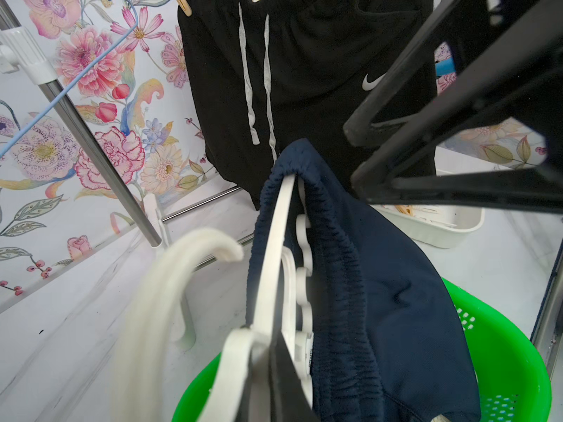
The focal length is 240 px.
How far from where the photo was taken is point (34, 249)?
0.479m

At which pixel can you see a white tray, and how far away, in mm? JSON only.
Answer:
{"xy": [438, 227], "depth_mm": 452}

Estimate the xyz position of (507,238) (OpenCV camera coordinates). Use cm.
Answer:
(43.5, 4.9, 50.2)

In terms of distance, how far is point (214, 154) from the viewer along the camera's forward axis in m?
0.574

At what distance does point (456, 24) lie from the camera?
113 mm

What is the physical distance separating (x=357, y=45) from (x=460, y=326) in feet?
1.119

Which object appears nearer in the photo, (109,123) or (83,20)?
(83,20)

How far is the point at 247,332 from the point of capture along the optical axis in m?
0.083

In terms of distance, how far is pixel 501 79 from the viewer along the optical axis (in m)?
0.070

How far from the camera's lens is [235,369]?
0.070m

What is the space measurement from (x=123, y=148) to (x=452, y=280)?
0.729 m

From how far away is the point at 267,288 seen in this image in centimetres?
9.4

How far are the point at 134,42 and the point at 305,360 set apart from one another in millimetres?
614

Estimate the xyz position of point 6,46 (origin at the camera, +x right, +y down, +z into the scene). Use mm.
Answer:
(-292, -163, 222)

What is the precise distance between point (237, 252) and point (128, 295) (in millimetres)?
469

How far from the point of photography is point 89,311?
437mm

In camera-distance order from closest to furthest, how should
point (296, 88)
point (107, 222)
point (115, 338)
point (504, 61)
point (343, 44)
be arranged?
point (504, 61), point (343, 44), point (296, 88), point (115, 338), point (107, 222)

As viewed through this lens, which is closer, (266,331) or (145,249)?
(266,331)
